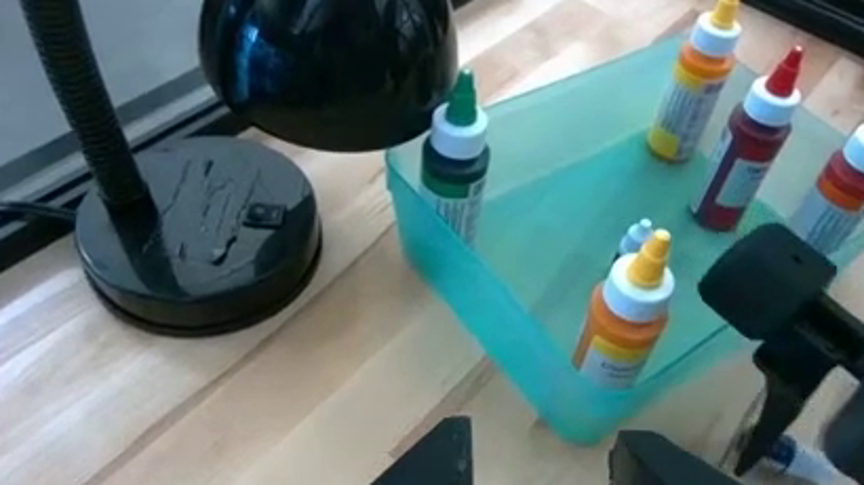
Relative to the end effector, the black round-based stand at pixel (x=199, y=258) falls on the left.
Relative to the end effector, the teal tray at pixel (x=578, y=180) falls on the right.
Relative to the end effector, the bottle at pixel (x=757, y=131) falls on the right.
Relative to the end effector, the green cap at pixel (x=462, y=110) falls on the left.
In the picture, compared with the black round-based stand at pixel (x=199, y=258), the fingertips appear lower.
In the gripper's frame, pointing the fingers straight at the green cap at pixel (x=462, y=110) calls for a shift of 23 mm left and 43 mm up.
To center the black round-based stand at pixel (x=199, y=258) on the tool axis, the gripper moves 159 mm left and 28 mm down.
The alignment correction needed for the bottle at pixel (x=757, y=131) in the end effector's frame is 140 mm right and 31 mm up.
